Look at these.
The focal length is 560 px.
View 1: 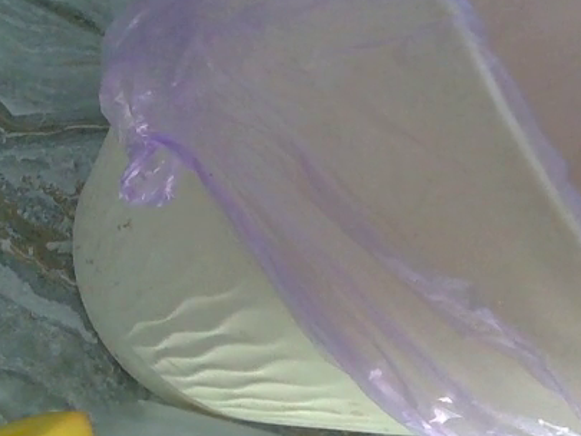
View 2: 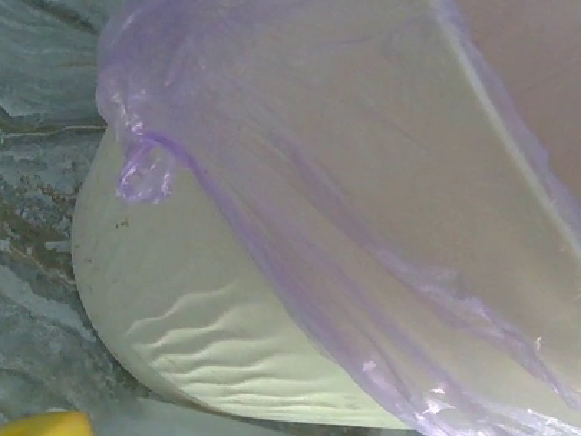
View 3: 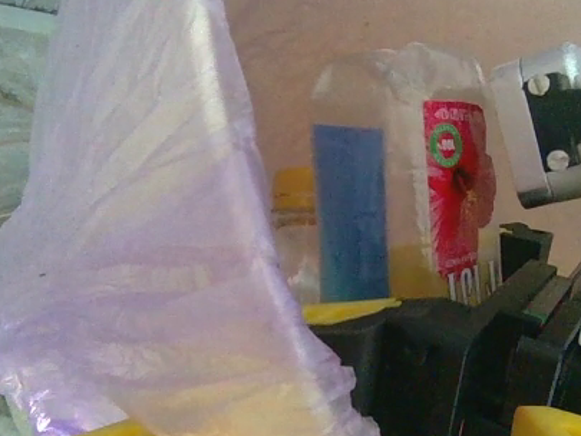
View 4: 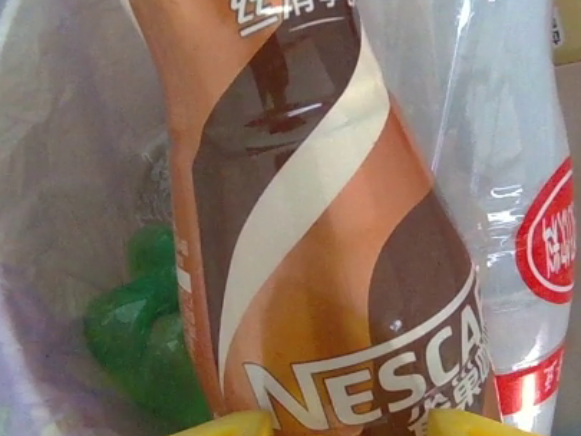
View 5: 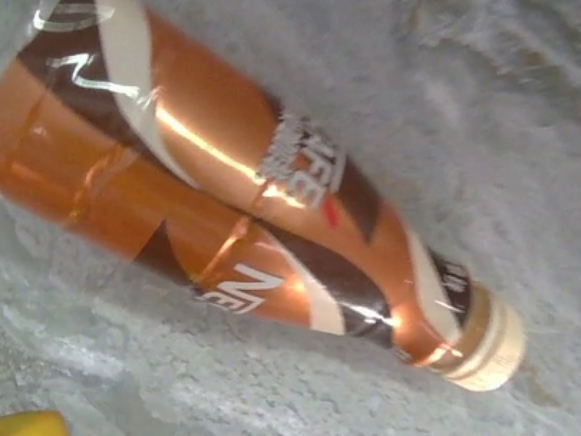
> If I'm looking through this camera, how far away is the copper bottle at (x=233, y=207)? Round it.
~0.13 m.
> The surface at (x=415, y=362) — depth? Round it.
~0.17 m.
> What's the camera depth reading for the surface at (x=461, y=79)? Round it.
~0.19 m.
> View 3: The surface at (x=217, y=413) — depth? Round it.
~0.07 m.
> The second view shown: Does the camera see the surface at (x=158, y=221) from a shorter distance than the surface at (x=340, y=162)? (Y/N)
N.
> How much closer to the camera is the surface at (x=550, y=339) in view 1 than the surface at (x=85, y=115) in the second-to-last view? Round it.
0.08 m.
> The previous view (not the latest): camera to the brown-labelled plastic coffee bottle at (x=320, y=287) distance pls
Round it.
~0.08 m.
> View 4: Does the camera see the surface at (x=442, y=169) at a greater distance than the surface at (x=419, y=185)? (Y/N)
Y.
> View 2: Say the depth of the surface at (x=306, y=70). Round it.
~0.09 m.
